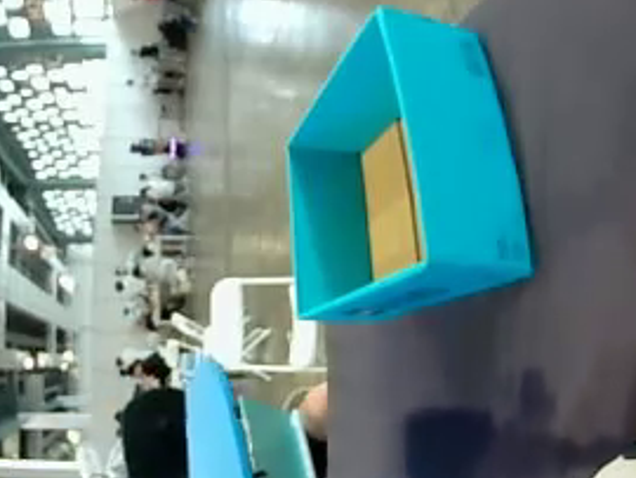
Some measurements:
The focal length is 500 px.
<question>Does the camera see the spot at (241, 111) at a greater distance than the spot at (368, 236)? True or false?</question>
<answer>true</answer>
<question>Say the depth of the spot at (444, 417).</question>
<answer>2.0 feet from the camera.</answer>
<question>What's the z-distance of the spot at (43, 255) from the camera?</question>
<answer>The camera is 24.2 feet from the spot at (43, 255).</answer>
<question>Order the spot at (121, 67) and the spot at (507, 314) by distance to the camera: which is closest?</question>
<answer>Going with the spot at (507, 314).</answer>
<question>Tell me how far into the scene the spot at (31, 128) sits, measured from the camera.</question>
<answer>Roughly 24.0 feet.</answer>
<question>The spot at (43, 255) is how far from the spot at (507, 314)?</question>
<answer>I'd say 27.3 feet.</answer>
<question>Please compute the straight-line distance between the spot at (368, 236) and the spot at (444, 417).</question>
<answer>They're about 1.1 feet apart.</answer>
